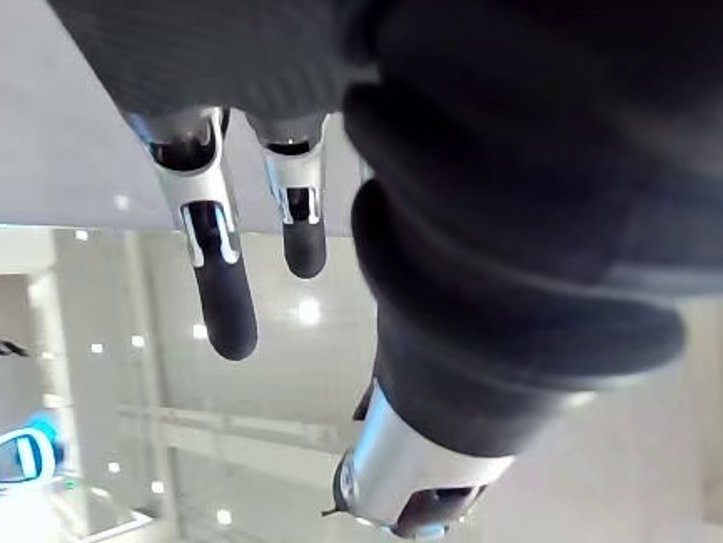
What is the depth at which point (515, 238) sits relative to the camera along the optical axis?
58 millimetres

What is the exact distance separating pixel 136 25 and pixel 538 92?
1.97 inches

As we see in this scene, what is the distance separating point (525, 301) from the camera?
6.1 cm

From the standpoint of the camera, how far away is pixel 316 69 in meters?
0.07

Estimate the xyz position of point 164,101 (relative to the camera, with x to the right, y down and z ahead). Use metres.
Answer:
(-0.032, -0.027, 0.086)

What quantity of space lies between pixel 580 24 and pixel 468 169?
16mm

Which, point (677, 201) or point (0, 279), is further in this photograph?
point (0, 279)

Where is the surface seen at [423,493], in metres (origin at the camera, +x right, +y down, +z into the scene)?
(0.017, 0.060, 0.130)

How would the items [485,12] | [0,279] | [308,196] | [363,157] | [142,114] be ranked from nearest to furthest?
[485,12] → [363,157] → [142,114] → [308,196] → [0,279]

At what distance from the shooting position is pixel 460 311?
0.07m

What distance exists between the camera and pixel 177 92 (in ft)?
0.28

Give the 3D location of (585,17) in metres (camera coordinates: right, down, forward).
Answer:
(0.019, -0.022, 0.047)

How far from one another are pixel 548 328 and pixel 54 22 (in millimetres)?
474

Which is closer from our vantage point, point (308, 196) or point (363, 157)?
point (363, 157)

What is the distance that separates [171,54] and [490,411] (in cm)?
7.1

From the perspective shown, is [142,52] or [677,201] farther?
[142,52]

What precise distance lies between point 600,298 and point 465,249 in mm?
17

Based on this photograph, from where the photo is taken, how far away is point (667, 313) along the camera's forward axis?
64 millimetres

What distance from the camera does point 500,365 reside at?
67 mm

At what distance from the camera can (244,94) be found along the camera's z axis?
8.7 centimetres

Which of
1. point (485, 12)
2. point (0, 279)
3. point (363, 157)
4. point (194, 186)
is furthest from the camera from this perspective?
point (0, 279)

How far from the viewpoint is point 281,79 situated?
0.261ft
